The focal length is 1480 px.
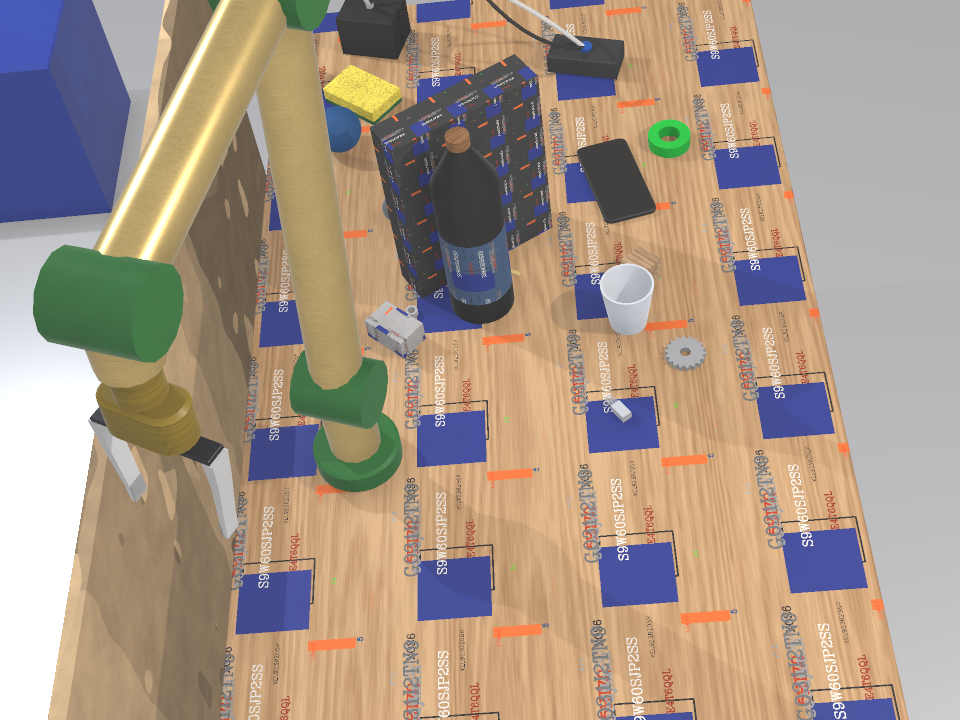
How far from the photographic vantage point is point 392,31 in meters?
2.34

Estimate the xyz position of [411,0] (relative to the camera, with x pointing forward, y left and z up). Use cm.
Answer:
(346.7, 16.0, 84.0)

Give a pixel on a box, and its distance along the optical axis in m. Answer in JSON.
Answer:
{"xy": [395, 329], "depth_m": 1.993}

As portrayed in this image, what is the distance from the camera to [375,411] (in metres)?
1.80

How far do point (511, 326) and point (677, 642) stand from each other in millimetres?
519

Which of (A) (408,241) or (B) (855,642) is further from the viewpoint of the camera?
(A) (408,241)

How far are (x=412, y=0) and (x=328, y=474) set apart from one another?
1882mm

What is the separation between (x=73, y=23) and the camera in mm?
2986

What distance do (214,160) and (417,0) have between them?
7.415 feet

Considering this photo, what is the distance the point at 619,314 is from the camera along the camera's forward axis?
194.8cm

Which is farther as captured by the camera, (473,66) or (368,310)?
(473,66)

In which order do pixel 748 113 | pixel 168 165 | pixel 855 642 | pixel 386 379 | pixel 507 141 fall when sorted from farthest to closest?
pixel 748 113 → pixel 507 141 → pixel 386 379 → pixel 855 642 → pixel 168 165

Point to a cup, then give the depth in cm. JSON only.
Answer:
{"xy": [627, 297], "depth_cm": 200.3}

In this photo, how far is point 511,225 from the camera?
2069mm

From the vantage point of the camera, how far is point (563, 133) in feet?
7.35

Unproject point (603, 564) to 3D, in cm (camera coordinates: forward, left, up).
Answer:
(177.8, -14.8, -24.5)

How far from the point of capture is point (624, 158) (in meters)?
2.18

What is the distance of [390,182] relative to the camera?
1915 millimetres

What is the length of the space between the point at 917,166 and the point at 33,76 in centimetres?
174.3
